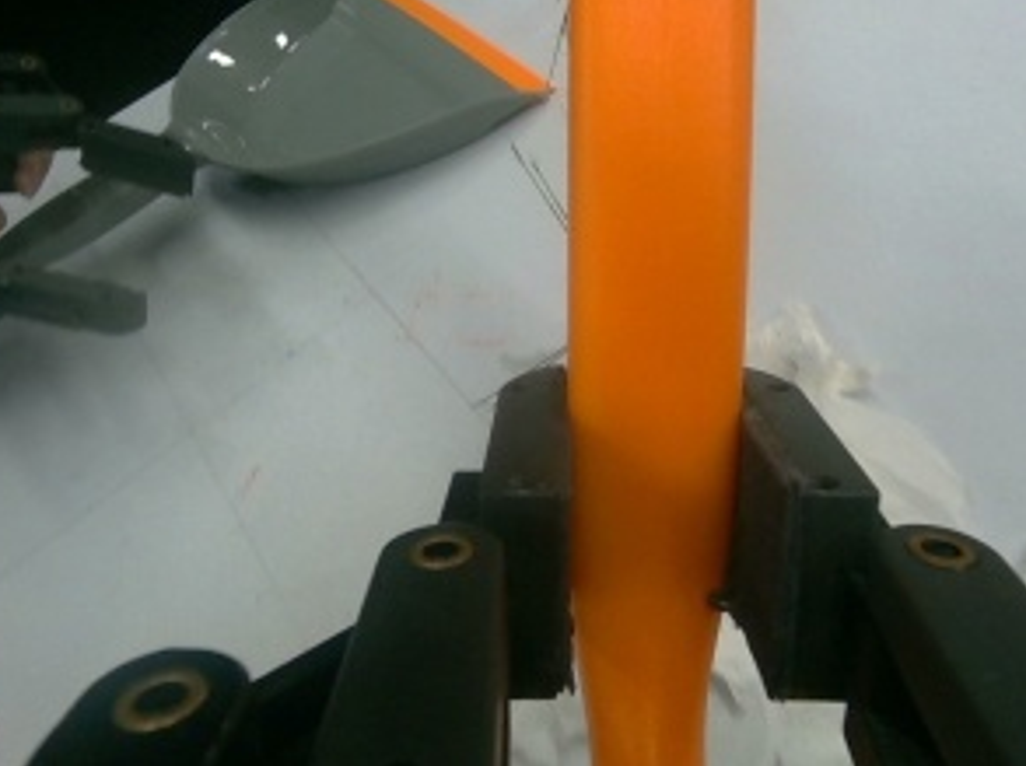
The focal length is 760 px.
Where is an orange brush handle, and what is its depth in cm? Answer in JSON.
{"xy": [663, 19], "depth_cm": 8.4}
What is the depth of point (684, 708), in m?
0.099
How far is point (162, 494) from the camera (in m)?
0.292
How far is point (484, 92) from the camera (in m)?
0.364
